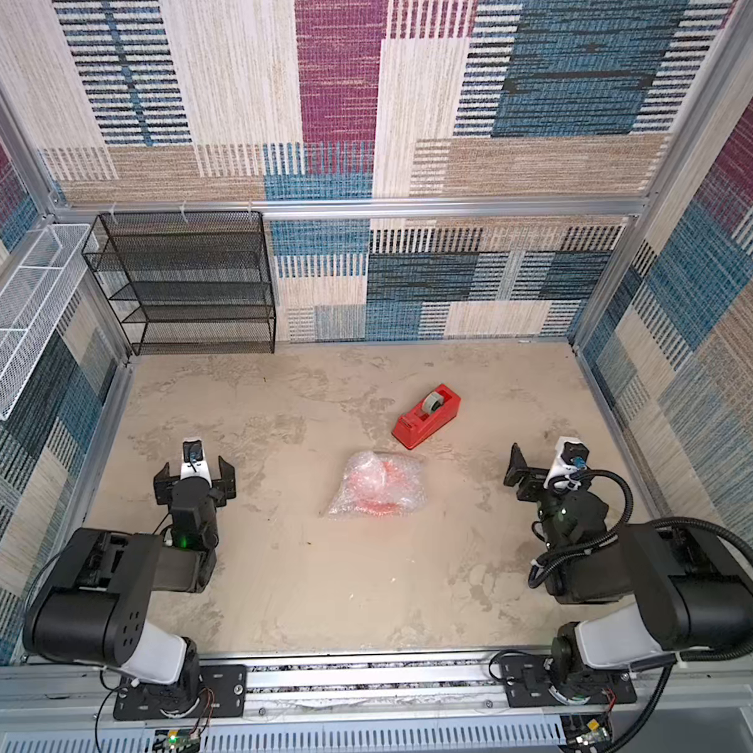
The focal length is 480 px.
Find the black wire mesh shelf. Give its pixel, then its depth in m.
(183, 283), 1.118 m
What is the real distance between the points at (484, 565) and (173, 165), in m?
0.942
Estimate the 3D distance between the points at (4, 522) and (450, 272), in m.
1.024
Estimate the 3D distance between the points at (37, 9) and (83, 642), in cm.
87.0
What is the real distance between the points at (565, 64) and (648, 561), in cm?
77.1
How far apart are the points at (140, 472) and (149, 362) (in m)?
0.318
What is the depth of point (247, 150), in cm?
87.8
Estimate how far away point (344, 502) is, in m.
0.882
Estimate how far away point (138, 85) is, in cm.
78.9
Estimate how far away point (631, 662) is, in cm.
58.0
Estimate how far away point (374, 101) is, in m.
0.817
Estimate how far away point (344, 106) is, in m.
0.823
